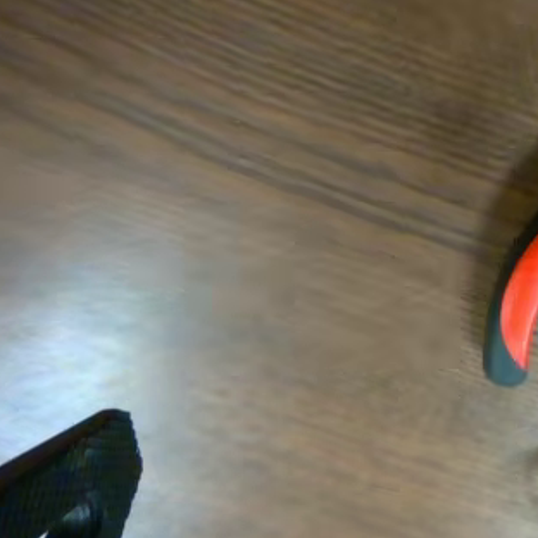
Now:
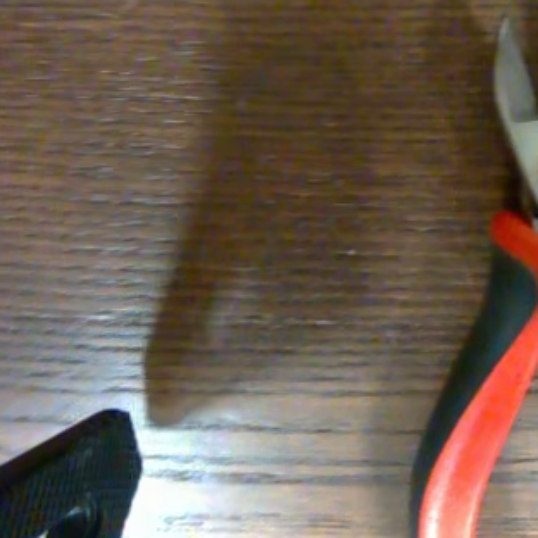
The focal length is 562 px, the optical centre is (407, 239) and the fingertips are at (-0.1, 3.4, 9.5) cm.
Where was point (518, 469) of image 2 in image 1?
out of view
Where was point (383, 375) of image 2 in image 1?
[514, 171]
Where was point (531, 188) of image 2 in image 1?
out of view
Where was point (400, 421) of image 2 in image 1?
[512, 212]
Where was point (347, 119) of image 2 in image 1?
out of view
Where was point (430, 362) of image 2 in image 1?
out of view
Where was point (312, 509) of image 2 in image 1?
[420, 260]
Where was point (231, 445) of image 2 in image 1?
[381, 190]
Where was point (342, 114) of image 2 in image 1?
out of view
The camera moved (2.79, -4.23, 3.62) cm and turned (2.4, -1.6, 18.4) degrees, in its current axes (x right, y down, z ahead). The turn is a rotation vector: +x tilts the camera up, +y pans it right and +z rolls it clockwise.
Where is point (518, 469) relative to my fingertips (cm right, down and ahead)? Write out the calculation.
Match in image 1: out of view, so can't triangulate
Depth ~ 10.4 cm
Right of the camera = (x - centre x) * depth / focal length = (518 - 407) * 10.4 / 562 = 2.1 cm
Down from the camera = (y - centre y) * depth / focal length = (469 - 239) * 10.4 / 562 = 4.3 cm
From the fingertips = (right, down, depth) - fingertips = (2.1, 4.3, 10.4) - (-0.1, 3.4, 9.5) = (2.2, 0.9, 0.9) cm
Between the fingers? maybe
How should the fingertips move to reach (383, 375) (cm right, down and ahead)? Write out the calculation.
Match in image 1: (514, 171)
Lens distortion: small
Without the rotation = (514, 171) rotated by (-2.4, 1.6, -18.4) degrees = (506, 161)
Shift in y = 161 - 375 = -214 px
Pixels from centre = 161 - 239 = -78 px
Depth = (focal length * move down - pixels from centre * move ahead) / shift = (562 * (-4.23) - (-78) * 3.62) / (-214) = (-2377.26 - (-282.36)) / (-214) = -2094.9 / (-214) = 9.8 cm
Right of the camera = (x - centre x) * depth / focal length = (383 - 407) * 9.8 / 562 = -0.4 cm
Down from the camera = (y - centre y) * depth / focal length = (375 - 239) * 9.8 / 562 = 2.4 cm
From the fingertips = (right, down, depth) - fingertips = (-0.4, 2.4, 9.8) - (-0.1, 3.4, 9.5) = (-0.3, -1.0, 0.3) cm
Between the fingers? maybe
